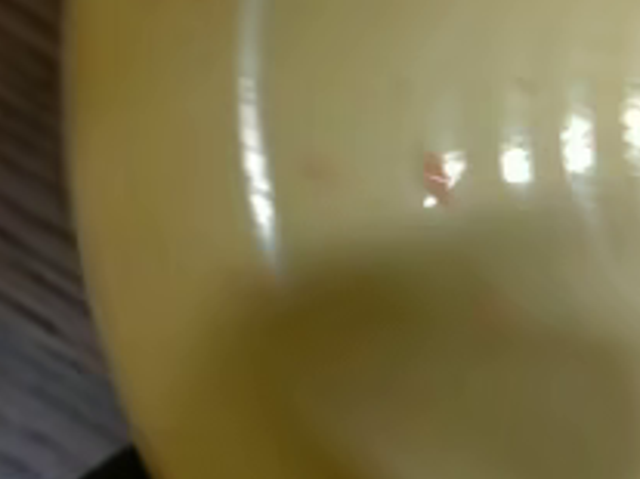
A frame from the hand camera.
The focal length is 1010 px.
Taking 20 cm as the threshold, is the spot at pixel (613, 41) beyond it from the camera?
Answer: No
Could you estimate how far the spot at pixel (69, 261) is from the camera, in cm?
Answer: 11.7 cm
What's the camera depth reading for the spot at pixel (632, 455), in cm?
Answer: 11.3 cm
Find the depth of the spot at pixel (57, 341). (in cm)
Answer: 12.0 cm
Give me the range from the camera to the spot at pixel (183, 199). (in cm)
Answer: 10.1 cm
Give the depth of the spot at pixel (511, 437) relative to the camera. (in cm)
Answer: 11.2 cm
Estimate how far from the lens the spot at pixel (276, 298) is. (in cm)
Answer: 10.5 cm
